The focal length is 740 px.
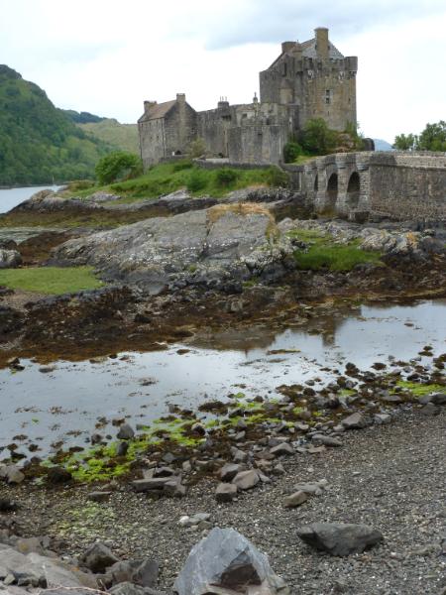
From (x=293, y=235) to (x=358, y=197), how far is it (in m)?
14.3

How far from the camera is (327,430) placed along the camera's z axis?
52.4 feet

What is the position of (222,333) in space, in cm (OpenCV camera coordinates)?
(-2, 124, 2539)

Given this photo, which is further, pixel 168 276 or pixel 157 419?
pixel 168 276

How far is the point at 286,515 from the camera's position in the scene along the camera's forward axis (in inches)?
469

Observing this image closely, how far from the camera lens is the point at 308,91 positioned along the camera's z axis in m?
64.0

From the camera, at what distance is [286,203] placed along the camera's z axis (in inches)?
2159

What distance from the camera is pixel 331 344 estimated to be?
76.9 feet

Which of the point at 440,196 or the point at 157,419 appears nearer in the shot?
the point at 157,419

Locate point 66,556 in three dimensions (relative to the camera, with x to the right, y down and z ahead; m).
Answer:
(-2.31, 3.83, 10.98)

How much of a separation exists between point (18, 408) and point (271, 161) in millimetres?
46524

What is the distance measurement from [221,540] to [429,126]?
61.2 m

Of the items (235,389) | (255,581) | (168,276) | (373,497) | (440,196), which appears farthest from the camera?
(440,196)

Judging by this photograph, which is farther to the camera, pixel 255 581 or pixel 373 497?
pixel 373 497

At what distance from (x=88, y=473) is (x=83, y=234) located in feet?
118

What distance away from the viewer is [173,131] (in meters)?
76.4

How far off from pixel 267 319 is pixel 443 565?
58.2ft

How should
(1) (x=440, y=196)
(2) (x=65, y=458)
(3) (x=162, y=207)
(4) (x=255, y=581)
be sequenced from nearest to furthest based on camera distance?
1. (4) (x=255, y=581)
2. (2) (x=65, y=458)
3. (1) (x=440, y=196)
4. (3) (x=162, y=207)

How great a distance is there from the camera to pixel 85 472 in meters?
14.8

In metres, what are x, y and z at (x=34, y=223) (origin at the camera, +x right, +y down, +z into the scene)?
(-17.51, -6.85, 68.81)

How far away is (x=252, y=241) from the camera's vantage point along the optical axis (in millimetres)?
34656

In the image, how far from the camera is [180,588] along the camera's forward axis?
29.0ft

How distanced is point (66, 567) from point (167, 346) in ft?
46.4
